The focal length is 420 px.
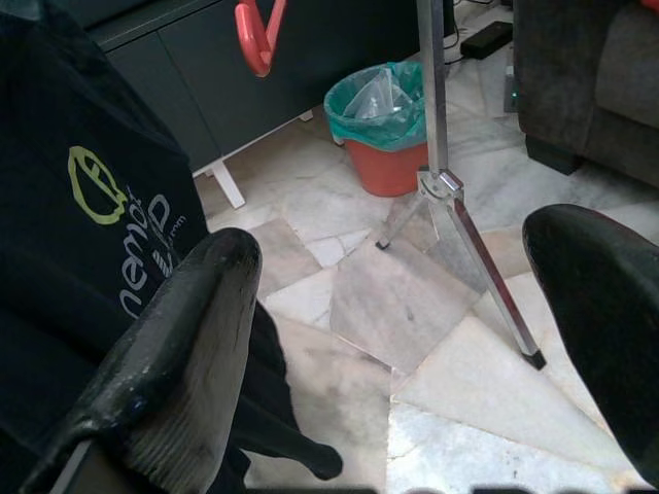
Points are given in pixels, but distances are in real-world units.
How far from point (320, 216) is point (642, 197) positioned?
0.748m

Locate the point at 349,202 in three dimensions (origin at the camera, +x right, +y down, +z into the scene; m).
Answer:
(0.052, -0.106, 1.144)

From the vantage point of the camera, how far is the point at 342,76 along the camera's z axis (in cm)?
108.7

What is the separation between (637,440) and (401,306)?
81.9 cm

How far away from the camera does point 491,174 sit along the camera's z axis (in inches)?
42.38

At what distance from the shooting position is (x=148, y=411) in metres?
0.062

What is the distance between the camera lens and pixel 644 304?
0.064 metres

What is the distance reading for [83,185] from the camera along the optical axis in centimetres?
29.0

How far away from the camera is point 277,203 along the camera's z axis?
1.228m

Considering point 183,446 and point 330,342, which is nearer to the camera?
point 183,446

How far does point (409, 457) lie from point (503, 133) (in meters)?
0.900

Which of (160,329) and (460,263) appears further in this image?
(460,263)

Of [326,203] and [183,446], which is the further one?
[326,203]

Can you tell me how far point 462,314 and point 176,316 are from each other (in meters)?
0.828

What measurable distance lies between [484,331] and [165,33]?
2.844 ft

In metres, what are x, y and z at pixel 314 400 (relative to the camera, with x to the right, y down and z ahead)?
(-0.030, 0.304, 0.786)

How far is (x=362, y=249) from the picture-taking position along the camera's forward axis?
1.011 m

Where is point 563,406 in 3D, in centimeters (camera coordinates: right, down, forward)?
(38.2, 27.1, 67.7)

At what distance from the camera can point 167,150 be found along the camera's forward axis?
406 millimetres

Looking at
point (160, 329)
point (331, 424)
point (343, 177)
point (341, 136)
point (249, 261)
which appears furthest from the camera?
point (343, 177)

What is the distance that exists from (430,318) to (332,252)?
308 mm

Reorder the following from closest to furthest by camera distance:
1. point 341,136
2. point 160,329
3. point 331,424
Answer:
1. point 160,329
2. point 331,424
3. point 341,136

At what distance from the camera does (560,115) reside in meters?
0.901
